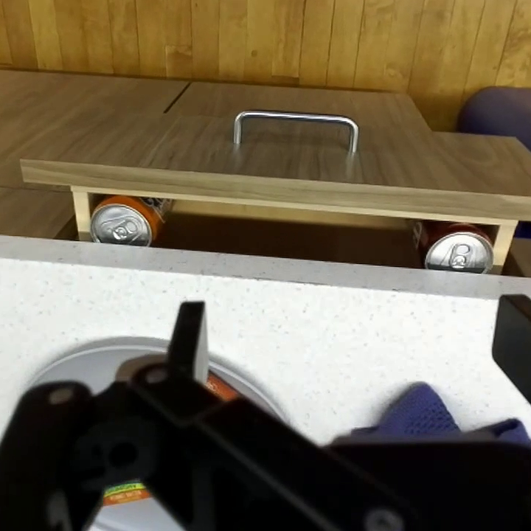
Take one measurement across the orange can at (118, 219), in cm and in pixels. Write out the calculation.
Actual size ~ 6.1 cm
Edge pixels: (91, 217), (164, 223)
Size in the image = sqrt((164 - 91)**2 + (223 - 217)**2) = 73 px
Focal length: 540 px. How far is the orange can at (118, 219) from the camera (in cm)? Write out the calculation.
Distance from the camera = focal length * actual size / size in the image = 540 * 6.1 / 73 = 45.1 cm
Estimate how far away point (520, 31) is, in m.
1.057
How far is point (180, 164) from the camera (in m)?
0.430
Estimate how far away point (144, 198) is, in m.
0.460
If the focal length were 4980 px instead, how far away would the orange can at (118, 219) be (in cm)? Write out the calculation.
Distance from the camera = focal length * actual size / size in the image = 4980 * 6.1 / 73 = 416.1 cm
